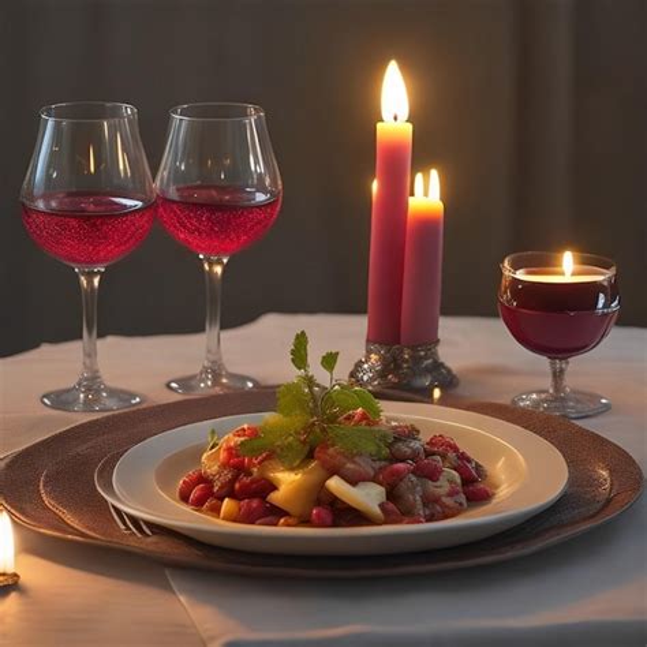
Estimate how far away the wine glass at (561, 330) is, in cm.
147.9
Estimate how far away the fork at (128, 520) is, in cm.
121.9
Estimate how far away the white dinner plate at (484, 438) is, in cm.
124.9
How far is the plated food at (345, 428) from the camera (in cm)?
122.1
